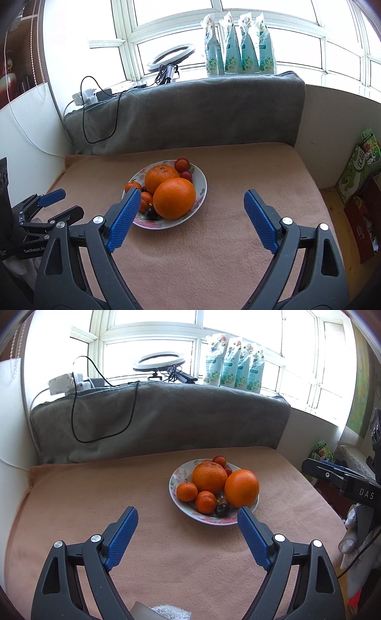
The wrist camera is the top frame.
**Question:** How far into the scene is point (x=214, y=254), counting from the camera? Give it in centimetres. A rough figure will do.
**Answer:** 18 cm from the camera.

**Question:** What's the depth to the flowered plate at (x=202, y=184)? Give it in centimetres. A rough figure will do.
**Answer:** About 28 cm from the camera.

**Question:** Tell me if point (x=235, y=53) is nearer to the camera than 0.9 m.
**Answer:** yep

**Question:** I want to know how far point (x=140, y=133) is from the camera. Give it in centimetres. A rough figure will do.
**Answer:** 38 cm from the camera.

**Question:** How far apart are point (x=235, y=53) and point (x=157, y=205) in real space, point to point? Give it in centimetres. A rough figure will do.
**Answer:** They're about 48 cm apart.

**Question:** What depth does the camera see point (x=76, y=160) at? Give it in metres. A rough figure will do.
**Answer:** I'd estimate 0.47 m.

